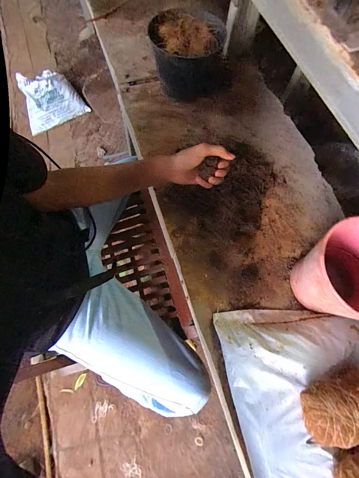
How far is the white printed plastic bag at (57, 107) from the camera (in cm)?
139.5
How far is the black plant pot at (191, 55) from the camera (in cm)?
58.4
